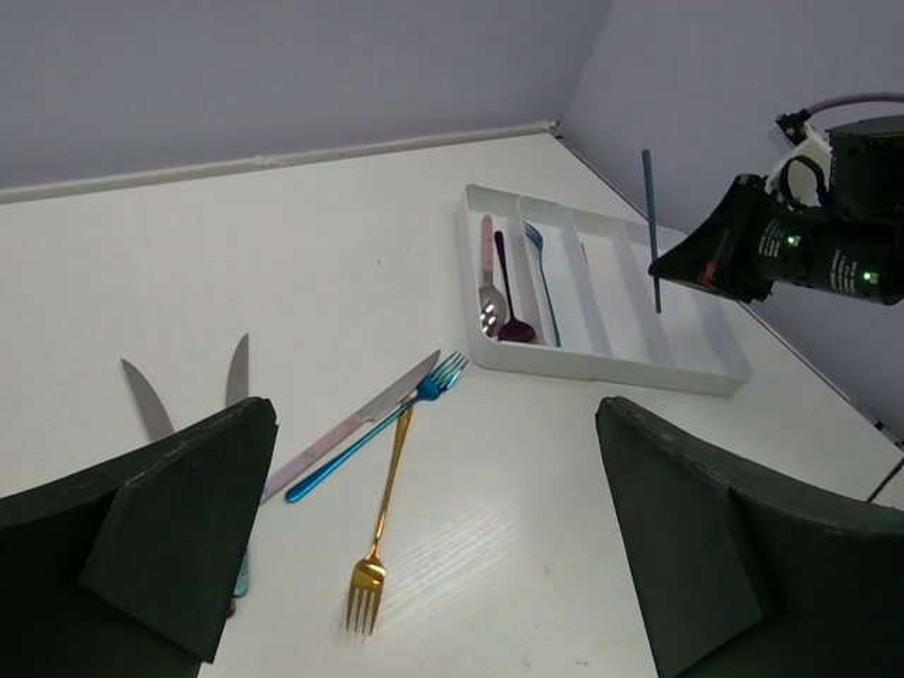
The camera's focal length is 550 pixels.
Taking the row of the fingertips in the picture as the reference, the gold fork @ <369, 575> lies below it.
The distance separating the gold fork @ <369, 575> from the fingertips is 11.9 inches.
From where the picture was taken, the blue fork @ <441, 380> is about 21.1 inches away.
